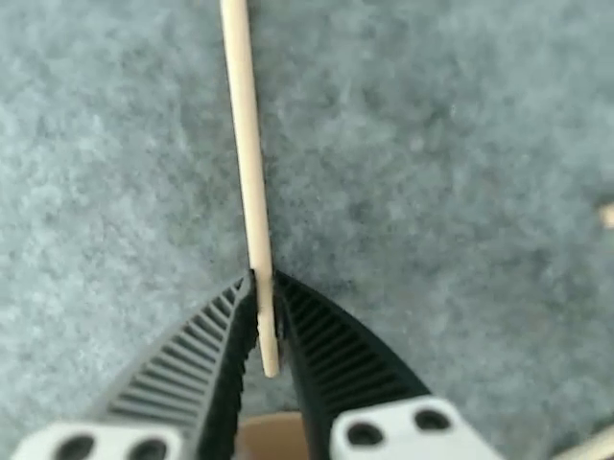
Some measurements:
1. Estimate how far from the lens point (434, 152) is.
10.5 centimeters
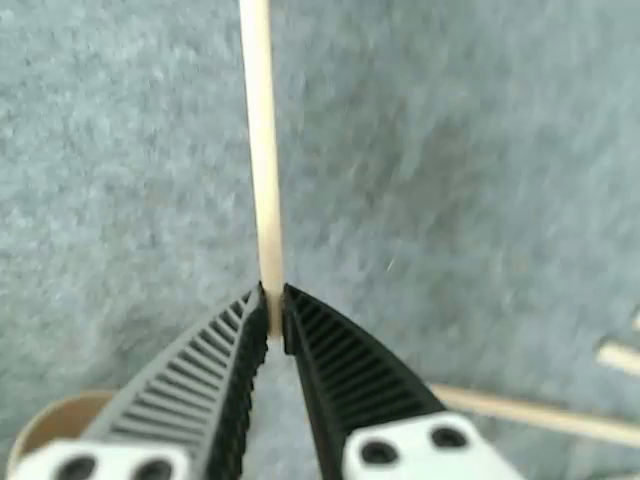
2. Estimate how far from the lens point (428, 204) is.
18.4 centimeters
